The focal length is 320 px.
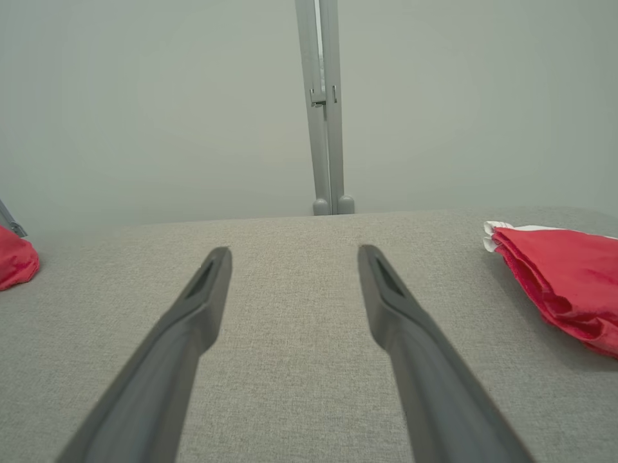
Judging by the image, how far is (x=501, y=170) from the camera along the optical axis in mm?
616

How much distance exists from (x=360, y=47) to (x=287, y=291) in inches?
16.95

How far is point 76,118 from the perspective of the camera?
0.64 m

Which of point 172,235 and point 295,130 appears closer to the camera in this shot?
point 172,235

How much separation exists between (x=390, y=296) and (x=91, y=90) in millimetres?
761

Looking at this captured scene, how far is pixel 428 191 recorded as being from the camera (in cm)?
65.1

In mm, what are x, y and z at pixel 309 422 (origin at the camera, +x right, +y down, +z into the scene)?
(1, 140, 230)

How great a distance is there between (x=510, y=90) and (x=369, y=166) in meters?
0.26

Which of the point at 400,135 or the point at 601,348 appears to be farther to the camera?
the point at 400,135

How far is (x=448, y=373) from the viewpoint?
0.07m

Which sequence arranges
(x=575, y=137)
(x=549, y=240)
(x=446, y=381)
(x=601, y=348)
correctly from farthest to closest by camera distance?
1. (x=575, y=137)
2. (x=549, y=240)
3. (x=601, y=348)
4. (x=446, y=381)

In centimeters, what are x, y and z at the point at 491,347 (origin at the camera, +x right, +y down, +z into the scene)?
(15.3, 9.8, 27.7)

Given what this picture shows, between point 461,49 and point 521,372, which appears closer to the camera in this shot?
point 521,372

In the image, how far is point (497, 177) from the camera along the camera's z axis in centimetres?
62.3

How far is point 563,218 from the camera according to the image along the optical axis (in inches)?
17.65

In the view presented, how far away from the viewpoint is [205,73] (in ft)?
1.86

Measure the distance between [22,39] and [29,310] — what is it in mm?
570

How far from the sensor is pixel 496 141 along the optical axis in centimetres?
59.0

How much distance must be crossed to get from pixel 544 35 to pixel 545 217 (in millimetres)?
296

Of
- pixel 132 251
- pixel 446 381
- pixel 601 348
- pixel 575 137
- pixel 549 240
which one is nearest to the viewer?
pixel 446 381

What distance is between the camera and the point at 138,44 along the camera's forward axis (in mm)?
550

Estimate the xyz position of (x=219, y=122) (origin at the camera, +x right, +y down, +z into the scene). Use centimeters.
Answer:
(-17.6, -21.6, 61.4)

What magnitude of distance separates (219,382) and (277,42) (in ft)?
1.73
